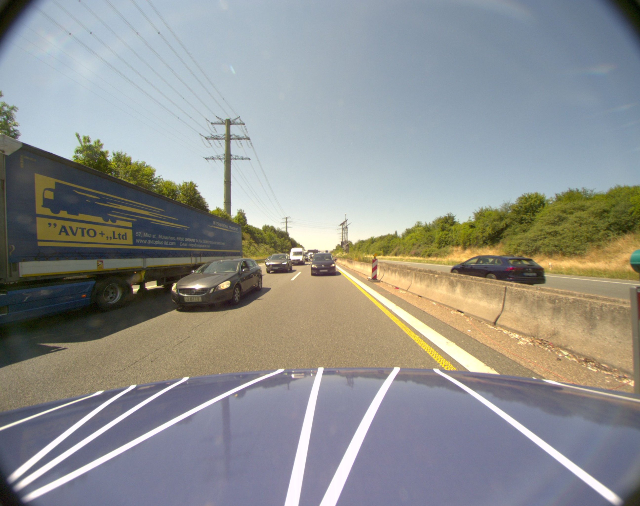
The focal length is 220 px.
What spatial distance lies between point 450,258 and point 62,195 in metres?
47.9

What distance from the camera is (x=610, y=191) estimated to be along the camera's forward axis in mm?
25571

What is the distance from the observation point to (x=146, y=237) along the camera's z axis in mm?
8011

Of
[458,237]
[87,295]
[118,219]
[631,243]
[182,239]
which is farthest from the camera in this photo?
[458,237]

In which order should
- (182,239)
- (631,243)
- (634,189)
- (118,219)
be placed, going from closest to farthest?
1. (118,219)
2. (182,239)
3. (631,243)
4. (634,189)

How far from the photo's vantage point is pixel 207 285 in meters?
6.36

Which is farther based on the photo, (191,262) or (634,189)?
(634,189)

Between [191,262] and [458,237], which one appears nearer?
[191,262]

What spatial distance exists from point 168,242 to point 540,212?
138ft

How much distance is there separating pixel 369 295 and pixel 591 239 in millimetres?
28570

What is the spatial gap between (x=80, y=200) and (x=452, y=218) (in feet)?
189

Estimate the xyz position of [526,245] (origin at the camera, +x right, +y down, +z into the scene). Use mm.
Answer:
(25448, -1248, 27896)

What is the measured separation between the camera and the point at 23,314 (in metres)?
4.69

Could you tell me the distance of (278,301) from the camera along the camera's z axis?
8017 mm

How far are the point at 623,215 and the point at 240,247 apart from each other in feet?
114

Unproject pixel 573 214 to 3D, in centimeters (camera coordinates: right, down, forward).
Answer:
(2809, -460, 2498)

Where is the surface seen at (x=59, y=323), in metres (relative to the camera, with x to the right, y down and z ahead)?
(-6.96, 1.81, 5.99)

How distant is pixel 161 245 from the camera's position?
8.76m

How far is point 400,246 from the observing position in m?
73.8

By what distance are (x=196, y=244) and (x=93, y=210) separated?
5.05m

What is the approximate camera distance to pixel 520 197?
107 ft

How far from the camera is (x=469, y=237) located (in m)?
41.6

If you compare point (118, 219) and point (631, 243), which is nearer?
point (118, 219)
